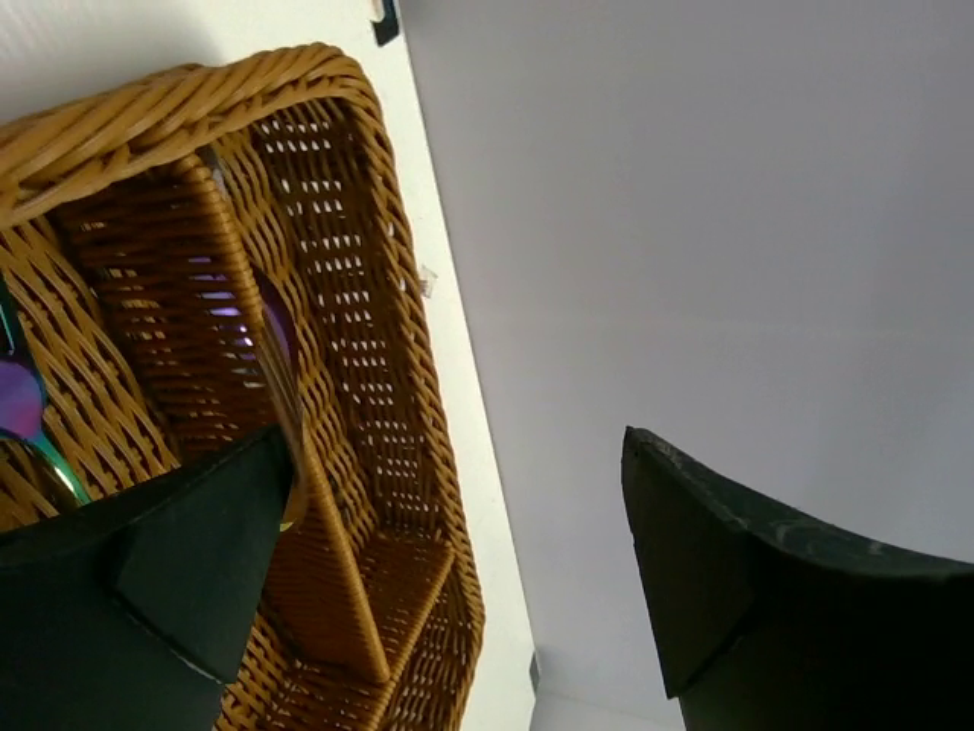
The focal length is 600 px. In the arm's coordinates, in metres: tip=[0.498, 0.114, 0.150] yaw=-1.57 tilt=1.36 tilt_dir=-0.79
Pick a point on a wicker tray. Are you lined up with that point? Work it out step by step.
Wicker tray: at (370, 623)
Where the gripper would land if lowered vertically: (85, 409)
Error right in the picture ≈ 0.088 m
Error up in the picture ≈ -0.111 m
Picture right, in the arm's axes = (cos(yaw), sin(yaw)) = (cos(-1.57), sin(-1.57)) = (0.001, -1.000)
Picture up, in the arm's axes = (-sin(yaw), cos(yaw)) = (1.000, 0.001)
Move = error right × picture right + error up × picture up = 0.088 × (0.001, -1.000) + (-0.111) × (1.000, 0.001) = (-0.111, -0.088) m
Target = tip + move = (0.498, 0.114) + (-0.111, -0.088) = (0.387, 0.026) m
Distance to move = √((-0.111)² + (-0.088)²) = 0.142 m
Lined up (within 0.02 m)? 0.142 ≥ 0.02, so no
